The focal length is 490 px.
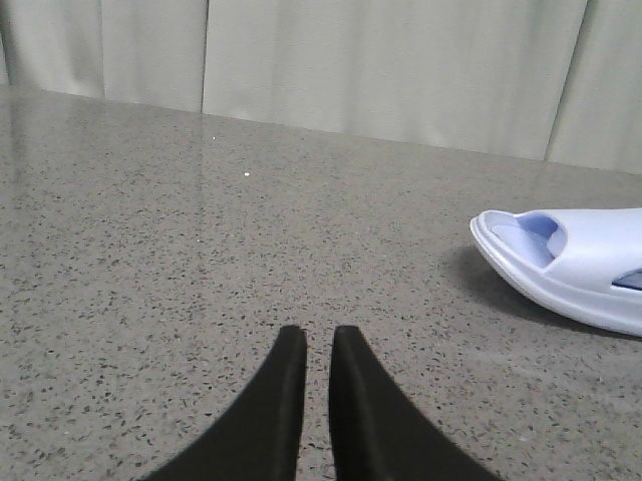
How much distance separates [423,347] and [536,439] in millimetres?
65

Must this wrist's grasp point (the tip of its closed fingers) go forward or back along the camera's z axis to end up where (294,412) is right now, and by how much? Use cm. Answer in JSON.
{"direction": "back", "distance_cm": 3.8}

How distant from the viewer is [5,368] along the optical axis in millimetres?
208

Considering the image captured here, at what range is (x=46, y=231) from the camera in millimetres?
314

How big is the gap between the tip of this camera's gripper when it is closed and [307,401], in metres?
0.108

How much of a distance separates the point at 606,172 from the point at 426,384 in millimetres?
519

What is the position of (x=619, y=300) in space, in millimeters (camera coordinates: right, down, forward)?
(166, 44, 279)

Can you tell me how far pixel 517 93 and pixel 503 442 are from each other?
0.502 meters

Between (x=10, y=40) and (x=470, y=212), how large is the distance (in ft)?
1.916

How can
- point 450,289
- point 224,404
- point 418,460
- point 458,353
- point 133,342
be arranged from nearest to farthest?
1. point 418,460
2. point 224,404
3. point 133,342
4. point 458,353
5. point 450,289

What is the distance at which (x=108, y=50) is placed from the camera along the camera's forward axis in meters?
0.606

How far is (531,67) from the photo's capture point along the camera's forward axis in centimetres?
59.9

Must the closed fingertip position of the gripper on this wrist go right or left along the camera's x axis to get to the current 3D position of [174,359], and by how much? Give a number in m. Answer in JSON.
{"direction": "left", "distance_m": 0.067}

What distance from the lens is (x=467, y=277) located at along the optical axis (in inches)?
13.10

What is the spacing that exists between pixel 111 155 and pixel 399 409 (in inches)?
17.00

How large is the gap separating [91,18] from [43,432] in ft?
1.791

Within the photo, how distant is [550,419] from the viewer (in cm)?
22.5

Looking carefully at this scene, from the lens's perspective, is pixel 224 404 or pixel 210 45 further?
pixel 210 45

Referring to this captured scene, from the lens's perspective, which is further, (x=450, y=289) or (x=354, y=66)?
(x=354, y=66)

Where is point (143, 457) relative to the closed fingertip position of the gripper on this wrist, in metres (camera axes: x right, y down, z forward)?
(-0.064, 0.052, 0.063)

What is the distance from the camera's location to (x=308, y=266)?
317 millimetres

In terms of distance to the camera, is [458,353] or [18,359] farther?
[458,353]

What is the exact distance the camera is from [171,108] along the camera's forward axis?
63.1 cm

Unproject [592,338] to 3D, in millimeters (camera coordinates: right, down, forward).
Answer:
(156, 68, 289)

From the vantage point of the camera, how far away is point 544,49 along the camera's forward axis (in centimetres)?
59.0

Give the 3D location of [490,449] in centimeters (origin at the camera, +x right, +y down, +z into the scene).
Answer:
(6.9, 9.4, 20.5)

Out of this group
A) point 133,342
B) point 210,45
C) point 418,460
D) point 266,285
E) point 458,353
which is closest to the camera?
point 418,460
